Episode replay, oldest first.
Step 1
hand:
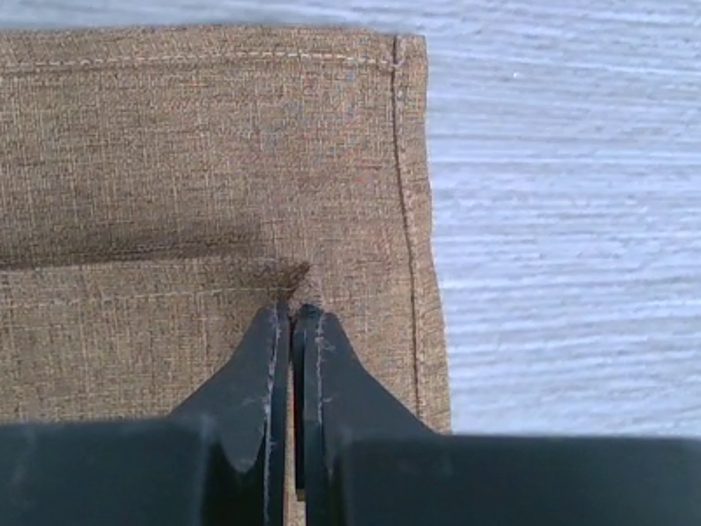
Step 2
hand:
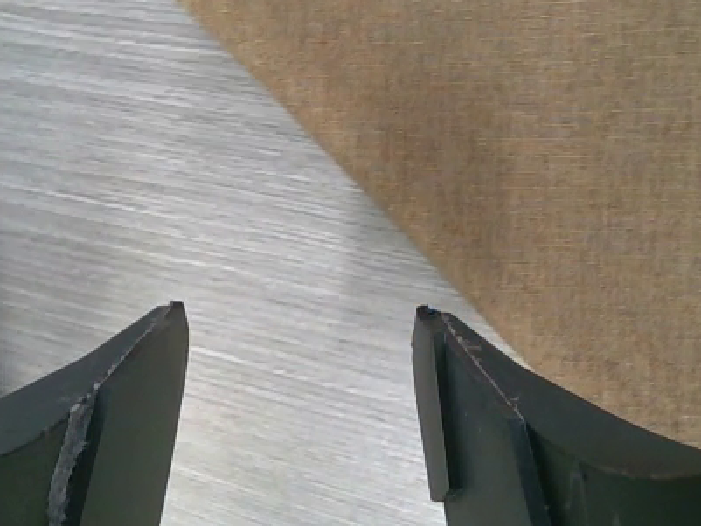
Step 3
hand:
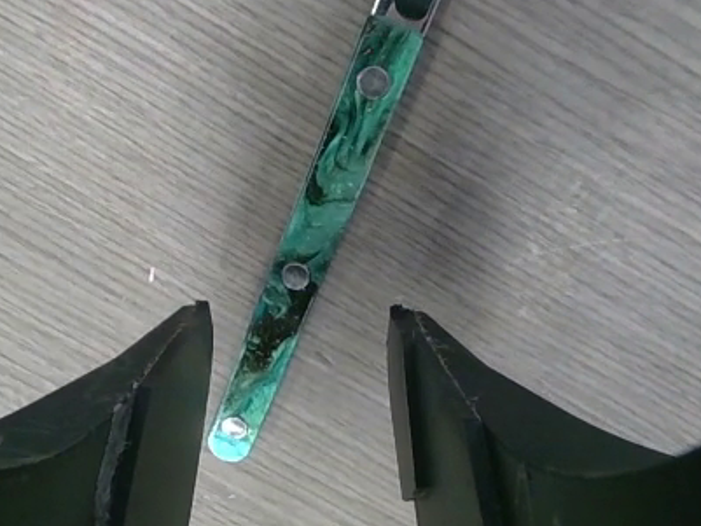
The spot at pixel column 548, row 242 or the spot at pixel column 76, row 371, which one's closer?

The spot at pixel column 548, row 242.

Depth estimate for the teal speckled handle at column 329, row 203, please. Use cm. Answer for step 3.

Around 14.6 cm.

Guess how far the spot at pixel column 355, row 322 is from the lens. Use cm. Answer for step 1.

Around 18.8 cm.

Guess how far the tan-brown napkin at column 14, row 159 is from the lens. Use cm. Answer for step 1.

Around 15.5 cm.

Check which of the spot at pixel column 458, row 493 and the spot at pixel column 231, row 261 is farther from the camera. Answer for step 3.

The spot at pixel column 231, row 261.

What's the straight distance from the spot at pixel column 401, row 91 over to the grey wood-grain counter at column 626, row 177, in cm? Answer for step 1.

Around 8.5 cm.

